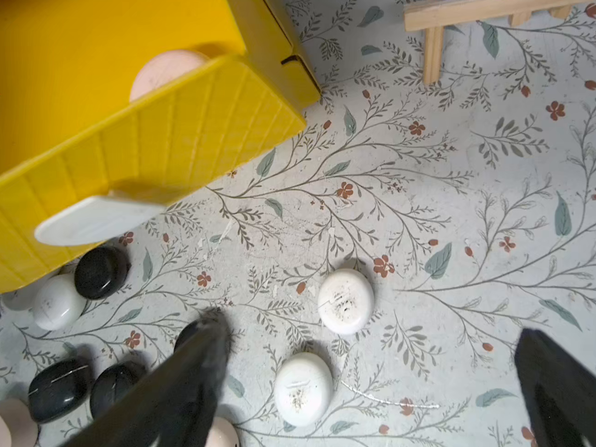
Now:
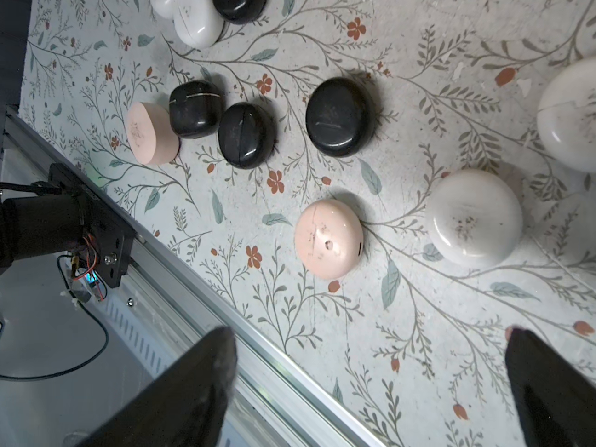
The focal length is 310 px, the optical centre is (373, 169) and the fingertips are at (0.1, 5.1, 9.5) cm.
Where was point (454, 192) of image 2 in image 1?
[286, 376]
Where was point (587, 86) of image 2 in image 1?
[333, 290]
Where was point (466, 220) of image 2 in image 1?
[297, 393]
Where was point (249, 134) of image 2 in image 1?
[123, 392]
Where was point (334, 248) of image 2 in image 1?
out of view
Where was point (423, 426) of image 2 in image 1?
out of view
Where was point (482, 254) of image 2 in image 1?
[312, 412]
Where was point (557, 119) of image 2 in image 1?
[325, 312]
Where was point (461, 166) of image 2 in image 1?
[291, 352]
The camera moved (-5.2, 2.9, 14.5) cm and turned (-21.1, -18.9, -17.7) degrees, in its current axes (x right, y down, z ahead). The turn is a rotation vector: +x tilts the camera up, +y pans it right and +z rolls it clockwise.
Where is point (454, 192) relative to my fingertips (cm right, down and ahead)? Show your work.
Match in image 1: (286, 376)
Lens distortion: small
Without the rotation = (286, 376) rotated by (21.1, 18.9, 17.7) degrees = (362, 219)
Parallax in x = 362 − 454 = -92 px
Pixels from centre = 362 − 373 = -11 px
Depth = (focal length × move right − pixels from centre × move ahead) / parallax = (310 × (-5.2) − (-11) × 14.5) / (-92) = (-1612 − (-159.5)) / (-92) = -1452.5 / (-92) = 15.8 cm
Right of the camera = (x − centre x) × depth / focal length = (454 − 373) × 15.8 / 310 = 4.1 cm
Down from the camera = (y − centre y) × depth / focal length = (192 − 169) × 15.8 / 310 = 1.2 cm
Offset = (right, down, depth) − fingertips = (4.1, 1.2, 15.8) − (0.1, 5.1, 9.5) = (4.0, -3.9, 6.3) cm
Between the fingers? no
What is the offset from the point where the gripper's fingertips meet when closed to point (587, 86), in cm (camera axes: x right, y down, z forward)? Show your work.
Match in image 1: (333, 290)
Lens distortion: small
Without the rotation = (333, 290) rotated by (21.1, 18.9, 17.7) degrees = (419, 170)
Parallax in x = 419 − 587 = -168 px
Pixels from centre = 419 − 373 = 46 px
Depth = (focal length × move right − pixels from centre × move ahead) / parallax = (310 × (-5.2) − 46 × 14.5) / (-168) = (-1612 − 667) / (-168) = -2279 / (-168) = 13.6 cm
Right of the camera ≈ 9.4 cm
Down from the camera ≈ -3.4 cm
Offset = (right, down, depth) − fingertips = (9.4, -3.4, 13.6) − (0.1, 5.1, 9.5) = (9.3, -8.5, 4.1) cm
Between the fingers? no
